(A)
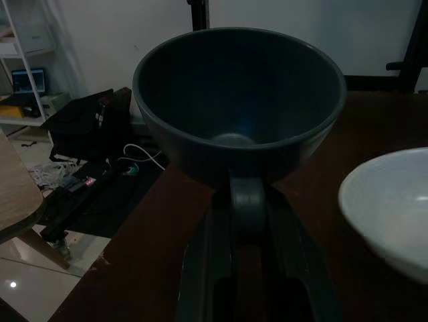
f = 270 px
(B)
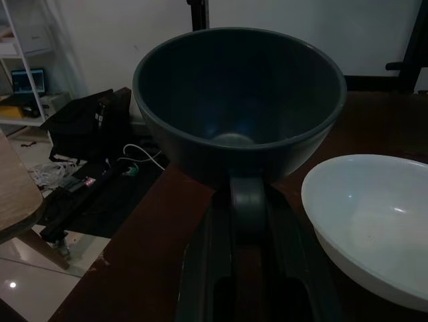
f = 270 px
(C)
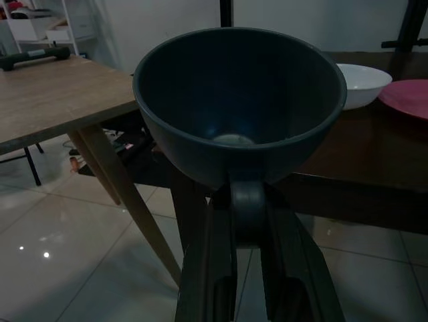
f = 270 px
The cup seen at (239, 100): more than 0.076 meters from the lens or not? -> yes
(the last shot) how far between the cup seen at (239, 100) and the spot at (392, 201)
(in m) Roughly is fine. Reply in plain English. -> Measured point to point, the cup seen at (239, 100) and the spot at (392, 201) are 0.23 meters apart.
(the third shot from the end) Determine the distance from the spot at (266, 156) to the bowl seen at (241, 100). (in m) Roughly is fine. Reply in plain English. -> Between the spot at (266, 156) and the bowl seen at (241, 100), the distance is 0.09 meters.
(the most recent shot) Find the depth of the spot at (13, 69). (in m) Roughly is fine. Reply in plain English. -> The estimated depth of the spot at (13, 69) from the camera is 0.82 meters.
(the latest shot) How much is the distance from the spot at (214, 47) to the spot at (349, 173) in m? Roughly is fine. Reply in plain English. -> The actual distance between the spot at (214, 47) and the spot at (349, 173) is close to 0.22 meters.
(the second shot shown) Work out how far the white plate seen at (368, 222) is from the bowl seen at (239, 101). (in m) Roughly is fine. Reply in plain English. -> Measured point to point, the white plate seen at (368, 222) and the bowl seen at (239, 101) are 0.17 meters apart.
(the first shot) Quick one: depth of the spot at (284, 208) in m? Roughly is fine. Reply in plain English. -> From where the picture was taken, the spot at (284, 208) is about 0.09 meters away.
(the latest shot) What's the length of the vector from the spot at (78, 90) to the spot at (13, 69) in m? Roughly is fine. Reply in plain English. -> Between the spot at (78, 90) and the spot at (13, 69), the distance is 0.41 meters.
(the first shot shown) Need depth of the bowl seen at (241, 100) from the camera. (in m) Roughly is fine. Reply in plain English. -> Judging by eye, the bowl seen at (241, 100) is 0.17 meters from the camera.
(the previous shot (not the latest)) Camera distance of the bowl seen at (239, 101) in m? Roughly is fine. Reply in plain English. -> Seen from the camera, the bowl seen at (239, 101) lies at a depth of 0.17 meters.
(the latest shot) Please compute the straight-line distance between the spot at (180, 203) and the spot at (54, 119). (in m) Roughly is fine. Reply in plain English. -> The straight-line distance between the spot at (180, 203) and the spot at (54, 119) is 0.25 meters.
